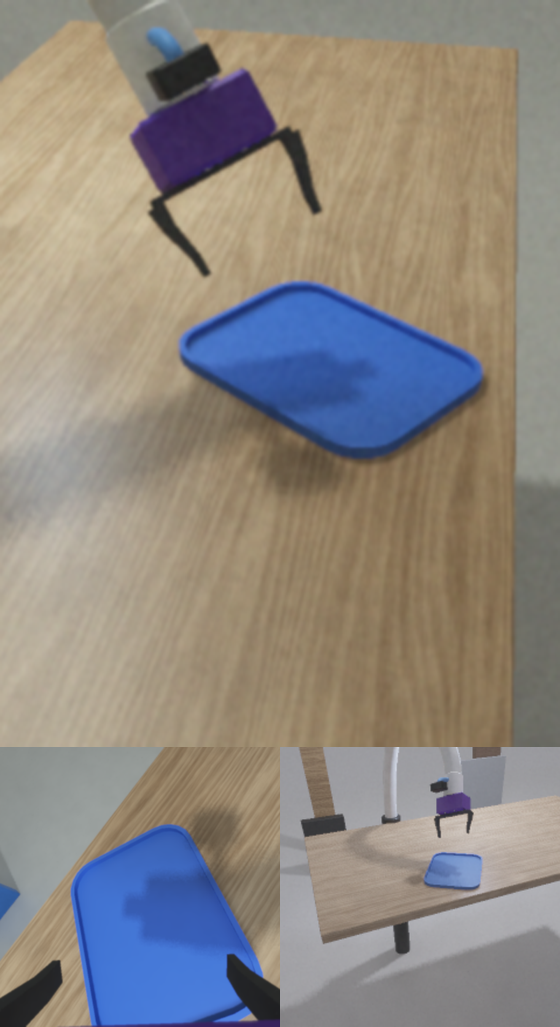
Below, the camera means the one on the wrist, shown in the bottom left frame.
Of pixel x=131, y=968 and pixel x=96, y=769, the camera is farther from pixel x=96, y=769.
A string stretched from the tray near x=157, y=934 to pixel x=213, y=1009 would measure 85 mm.
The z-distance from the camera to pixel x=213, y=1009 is 189 mm.
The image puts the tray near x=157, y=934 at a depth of 235 mm.
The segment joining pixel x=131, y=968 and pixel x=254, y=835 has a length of 196 mm.
